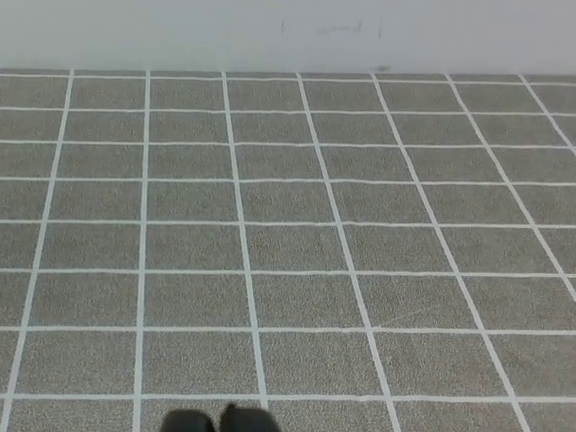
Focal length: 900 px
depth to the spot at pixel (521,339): 15 in
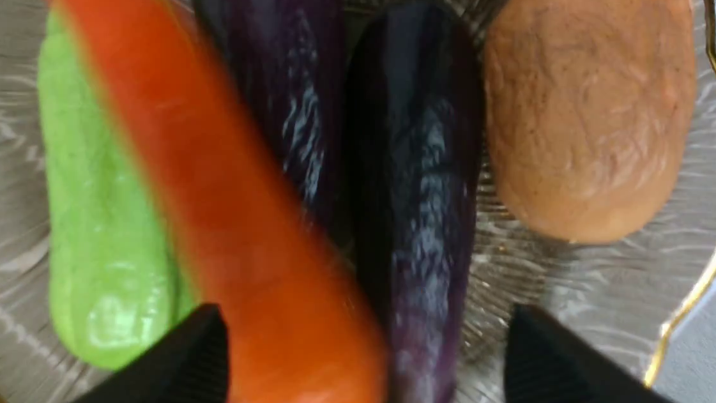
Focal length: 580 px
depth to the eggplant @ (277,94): 6 in
